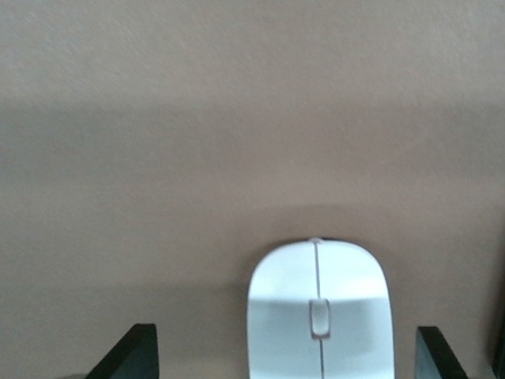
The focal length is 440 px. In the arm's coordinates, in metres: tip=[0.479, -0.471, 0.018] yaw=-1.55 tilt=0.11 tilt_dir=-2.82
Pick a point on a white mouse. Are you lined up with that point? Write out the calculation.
White mouse: at (321, 363)
Where the gripper would land: (287, 347)
Error right in the image ≈ 0.013 m
Error up in the image ≈ -0.006 m
Image right, in the arm's axes = (cos(yaw), sin(yaw)) = (cos(-1.55), sin(-1.55)) = (0.021, -1.000)
Image up, in the arm's axes = (-sin(yaw), cos(yaw)) = (1.000, 0.021)
Move = error right × image right + error up × image up = 0.013 × (0.021, -1.000) + (-0.006) × (1.000, 0.021) = (-0.006, -0.013) m
Goal = tip + move = (0.479, -0.471) + (-0.006, -0.013) = (0.473, -0.484) m
Length of the move = √((-0.006)² + (-0.013)²) = 0.014 m
Lined up (within 0.02 m)? 0.014 < 0.02, so yes
